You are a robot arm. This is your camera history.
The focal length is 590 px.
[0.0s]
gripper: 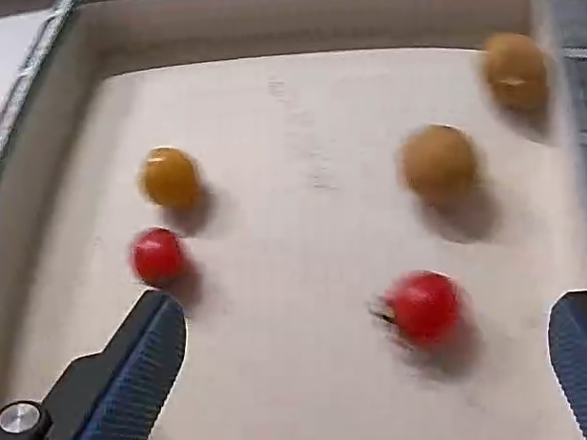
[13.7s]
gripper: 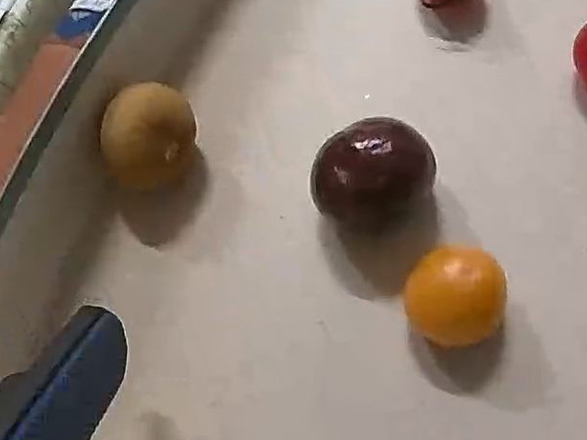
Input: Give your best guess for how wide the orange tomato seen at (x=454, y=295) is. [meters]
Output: 0.022 m
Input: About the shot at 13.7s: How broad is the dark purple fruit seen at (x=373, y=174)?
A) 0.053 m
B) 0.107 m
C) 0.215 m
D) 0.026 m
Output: D
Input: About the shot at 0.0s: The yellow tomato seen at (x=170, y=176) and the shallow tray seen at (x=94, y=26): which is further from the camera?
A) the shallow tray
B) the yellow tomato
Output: A
